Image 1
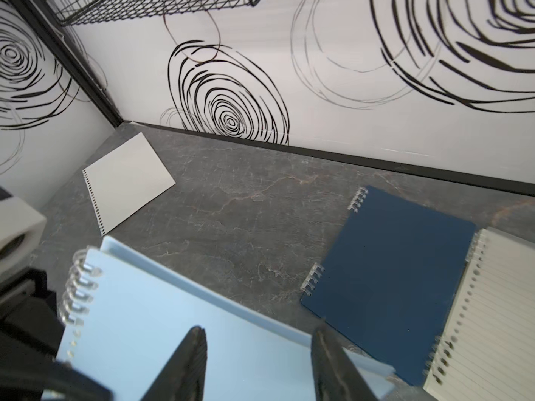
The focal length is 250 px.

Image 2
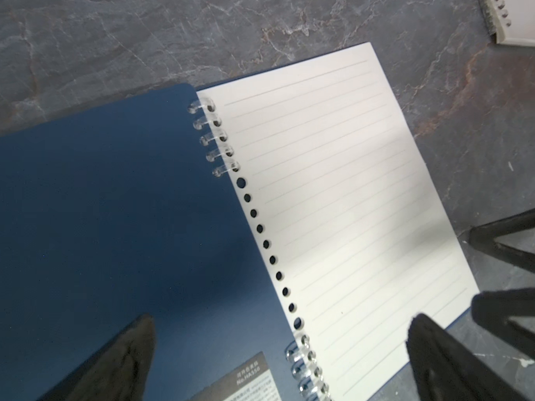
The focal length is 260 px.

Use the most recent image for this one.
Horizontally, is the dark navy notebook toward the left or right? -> left
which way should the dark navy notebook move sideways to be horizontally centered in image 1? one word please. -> left
